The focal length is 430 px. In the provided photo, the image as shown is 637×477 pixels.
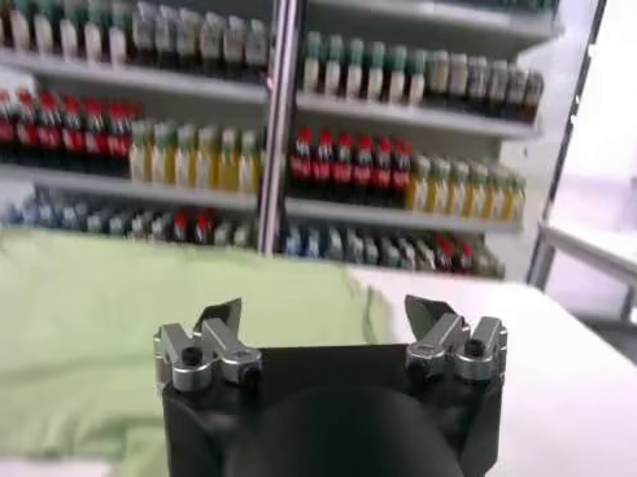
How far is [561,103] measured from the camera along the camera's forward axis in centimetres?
145.7

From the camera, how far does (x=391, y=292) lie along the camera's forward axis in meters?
0.641

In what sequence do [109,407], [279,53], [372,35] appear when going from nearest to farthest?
[109,407] → [279,53] → [372,35]

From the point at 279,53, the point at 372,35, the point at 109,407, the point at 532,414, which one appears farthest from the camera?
the point at 372,35

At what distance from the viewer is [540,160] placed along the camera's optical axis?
149.5 cm

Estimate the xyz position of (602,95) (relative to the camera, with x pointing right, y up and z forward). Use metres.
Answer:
(1.373, 0.691, 1.987)

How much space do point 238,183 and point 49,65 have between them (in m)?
0.656

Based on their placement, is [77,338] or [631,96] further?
[631,96]

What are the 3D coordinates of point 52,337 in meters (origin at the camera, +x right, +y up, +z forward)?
(-0.259, -0.097, 0.421)

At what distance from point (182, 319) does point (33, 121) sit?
124.9 cm

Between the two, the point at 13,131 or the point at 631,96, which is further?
the point at 631,96

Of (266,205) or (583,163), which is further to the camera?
(583,163)

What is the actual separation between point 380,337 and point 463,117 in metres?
1.137

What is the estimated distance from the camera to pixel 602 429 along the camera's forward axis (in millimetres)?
391

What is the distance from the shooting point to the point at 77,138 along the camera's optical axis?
54.61 inches

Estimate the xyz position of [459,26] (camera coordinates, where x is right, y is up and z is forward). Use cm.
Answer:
(49.9, 74.6, 147.4)

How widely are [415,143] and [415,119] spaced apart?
0.323 meters

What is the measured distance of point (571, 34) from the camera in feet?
4.809

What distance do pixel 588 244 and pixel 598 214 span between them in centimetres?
125.9

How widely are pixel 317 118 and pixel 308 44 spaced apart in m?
0.310

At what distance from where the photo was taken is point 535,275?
1.394 meters

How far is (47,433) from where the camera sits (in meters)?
0.314

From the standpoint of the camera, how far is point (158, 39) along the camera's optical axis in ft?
4.481
